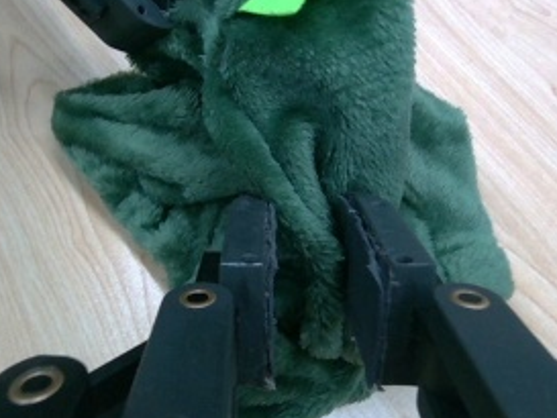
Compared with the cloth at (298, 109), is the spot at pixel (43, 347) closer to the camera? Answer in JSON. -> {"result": false}
